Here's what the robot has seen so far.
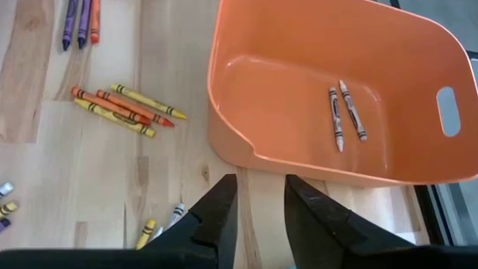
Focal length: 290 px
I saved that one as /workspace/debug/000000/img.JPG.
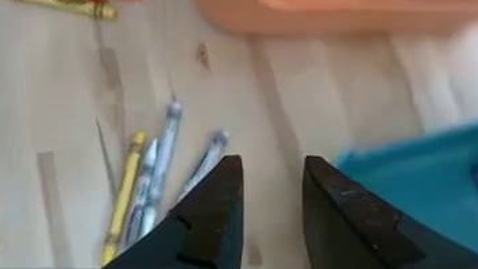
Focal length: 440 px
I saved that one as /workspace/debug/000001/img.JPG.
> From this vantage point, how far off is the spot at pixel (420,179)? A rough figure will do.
318 millimeters
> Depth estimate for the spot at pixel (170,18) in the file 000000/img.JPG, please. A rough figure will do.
386 millimeters
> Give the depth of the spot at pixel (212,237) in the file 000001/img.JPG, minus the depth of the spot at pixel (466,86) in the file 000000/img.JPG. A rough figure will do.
-238 millimeters
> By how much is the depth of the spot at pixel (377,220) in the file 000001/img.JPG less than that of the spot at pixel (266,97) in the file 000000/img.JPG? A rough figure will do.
295 millimeters
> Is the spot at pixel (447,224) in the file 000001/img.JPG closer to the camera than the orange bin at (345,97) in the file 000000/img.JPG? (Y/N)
Y
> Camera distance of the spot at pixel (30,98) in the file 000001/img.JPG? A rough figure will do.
305 millimeters
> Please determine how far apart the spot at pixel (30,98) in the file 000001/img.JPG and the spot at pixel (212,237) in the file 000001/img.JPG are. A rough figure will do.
279 millimeters
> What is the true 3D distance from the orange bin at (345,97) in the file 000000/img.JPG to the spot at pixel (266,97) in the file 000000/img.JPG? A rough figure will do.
116 millimeters
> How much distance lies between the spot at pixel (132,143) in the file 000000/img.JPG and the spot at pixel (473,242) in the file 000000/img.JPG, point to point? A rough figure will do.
1712 millimeters
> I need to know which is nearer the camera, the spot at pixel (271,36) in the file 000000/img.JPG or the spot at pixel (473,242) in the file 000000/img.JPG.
The spot at pixel (271,36) in the file 000000/img.JPG
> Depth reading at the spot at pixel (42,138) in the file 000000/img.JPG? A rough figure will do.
290 millimeters
